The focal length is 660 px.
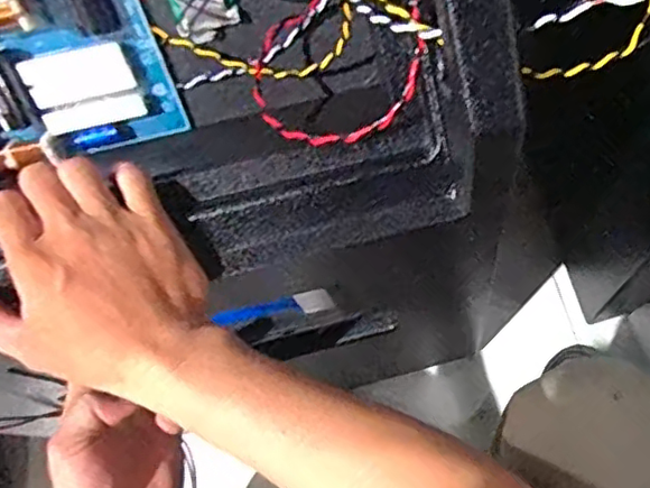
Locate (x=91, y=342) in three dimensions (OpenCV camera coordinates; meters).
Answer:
(-0.112, 0.053, 0.365)

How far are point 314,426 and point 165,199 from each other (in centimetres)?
16.0

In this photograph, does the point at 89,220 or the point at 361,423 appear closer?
the point at 361,423

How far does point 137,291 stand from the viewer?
37.9 cm

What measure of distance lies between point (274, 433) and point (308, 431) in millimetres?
17

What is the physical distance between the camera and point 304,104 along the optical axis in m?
0.513

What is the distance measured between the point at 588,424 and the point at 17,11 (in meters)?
0.432

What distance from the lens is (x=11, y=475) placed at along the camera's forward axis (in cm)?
66.6

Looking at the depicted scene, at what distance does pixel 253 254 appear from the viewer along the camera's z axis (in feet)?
1.358

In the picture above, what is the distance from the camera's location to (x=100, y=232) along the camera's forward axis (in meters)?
0.377

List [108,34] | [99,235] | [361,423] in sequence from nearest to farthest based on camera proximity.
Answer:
[361,423] < [99,235] < [108,34]

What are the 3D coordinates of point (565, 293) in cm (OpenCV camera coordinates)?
(35.2, 7.2, 90.8)

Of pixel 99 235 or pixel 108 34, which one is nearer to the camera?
pixel 99 235

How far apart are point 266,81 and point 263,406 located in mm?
243

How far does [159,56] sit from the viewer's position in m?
0.503

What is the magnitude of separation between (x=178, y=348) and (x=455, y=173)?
0.183 m

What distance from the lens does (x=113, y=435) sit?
456 mm

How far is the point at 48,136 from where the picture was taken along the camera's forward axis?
1.679 ft

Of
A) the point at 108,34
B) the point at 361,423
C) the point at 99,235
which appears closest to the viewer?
the point at 361,423

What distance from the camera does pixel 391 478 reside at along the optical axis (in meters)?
0.319

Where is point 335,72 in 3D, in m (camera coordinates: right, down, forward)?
(0.014, -0.122, 0.511)
